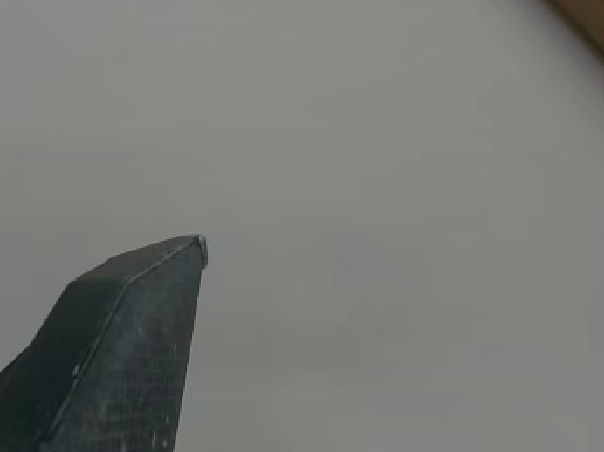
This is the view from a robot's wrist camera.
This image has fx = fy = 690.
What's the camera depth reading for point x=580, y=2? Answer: Estimated at 245 mm.
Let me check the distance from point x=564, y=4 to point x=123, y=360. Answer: Around 238 mm.
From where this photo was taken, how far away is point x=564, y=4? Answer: It's about 253 mm away.
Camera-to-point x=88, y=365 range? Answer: 65 mm or so.
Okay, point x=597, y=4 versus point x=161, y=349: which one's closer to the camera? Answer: The nearer one is point x=161, y=349.
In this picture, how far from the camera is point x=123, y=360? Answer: Somewhere near 72 mm.
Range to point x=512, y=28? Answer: Looks like 254 mm.
